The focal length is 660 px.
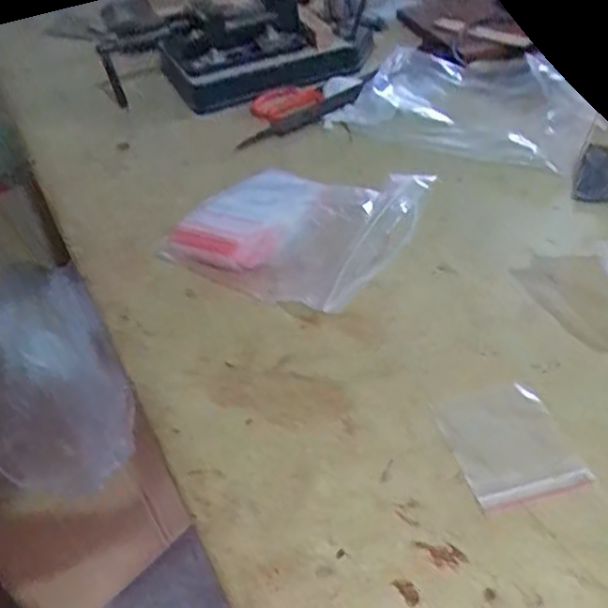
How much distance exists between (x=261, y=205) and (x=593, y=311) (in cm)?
26.8

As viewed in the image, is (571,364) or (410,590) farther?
(571,364)

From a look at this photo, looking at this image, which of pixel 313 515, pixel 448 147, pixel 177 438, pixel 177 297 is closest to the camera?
pixel 313 515

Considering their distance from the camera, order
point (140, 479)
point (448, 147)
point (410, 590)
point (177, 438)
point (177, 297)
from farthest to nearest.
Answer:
point (140, 479) → point (448, 147) → point (177, 297) → point (177, 438) → point (410, 590)

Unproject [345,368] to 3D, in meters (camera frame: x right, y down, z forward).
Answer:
(0.027, 0.042, 0.436)

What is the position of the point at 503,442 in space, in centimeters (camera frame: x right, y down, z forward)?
(11.0, 7.7, 36.5)

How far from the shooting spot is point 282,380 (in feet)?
1.415

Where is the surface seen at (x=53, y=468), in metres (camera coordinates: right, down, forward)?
(-0.295, 0.194, 0.793)

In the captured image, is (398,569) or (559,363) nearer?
(398,569)

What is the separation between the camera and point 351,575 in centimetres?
32.3

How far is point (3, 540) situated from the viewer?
35.41 inches

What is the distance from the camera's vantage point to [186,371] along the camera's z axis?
1.473ft

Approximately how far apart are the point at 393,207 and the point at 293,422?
16.5 centimetres

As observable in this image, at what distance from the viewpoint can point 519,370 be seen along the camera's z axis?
0.414 m

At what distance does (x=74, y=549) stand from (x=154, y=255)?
63.8 cm

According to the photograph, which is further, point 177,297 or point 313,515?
point 177,297

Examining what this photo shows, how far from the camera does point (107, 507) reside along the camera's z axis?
0.973 meters

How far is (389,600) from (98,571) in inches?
34.55

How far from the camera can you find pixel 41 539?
0.935 meters

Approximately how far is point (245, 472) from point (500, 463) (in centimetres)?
14.0

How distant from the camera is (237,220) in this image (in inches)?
20.90

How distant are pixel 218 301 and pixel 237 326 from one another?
0.037 metres

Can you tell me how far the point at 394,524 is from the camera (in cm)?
33.8
